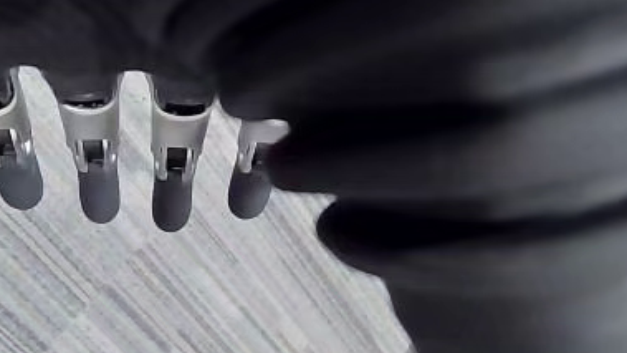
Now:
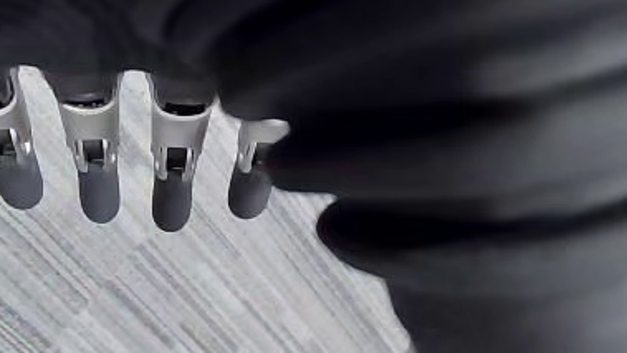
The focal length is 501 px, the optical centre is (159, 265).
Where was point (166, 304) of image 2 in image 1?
[163, 309]
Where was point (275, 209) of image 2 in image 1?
[274, 216]
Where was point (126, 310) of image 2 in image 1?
[123, 315]
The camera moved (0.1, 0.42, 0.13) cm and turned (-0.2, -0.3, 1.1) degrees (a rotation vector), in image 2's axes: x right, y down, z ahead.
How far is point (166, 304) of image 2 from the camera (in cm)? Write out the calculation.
Match in image 1: (163, 309)
Lens distortion: small
Corrected for the turn = (163, 309) rotated by (0.2, 0.3, -1.1) degrees = (166, 307)
Shift in y = 307 - 304 = 3 px, too small to triangulate
Depth ≈ 71.0 cm
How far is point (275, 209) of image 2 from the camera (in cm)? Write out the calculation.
Match in image 1: (274, 216)
Lens distortion: small
Corrected for the turn = (274, 216) rotated by (0.2, 0.3, -1.1) degrees = (276, 212)
Shift in y = 212 - 209 = 3 px, too small to triangulate
Depth ≈ 80.4 cm
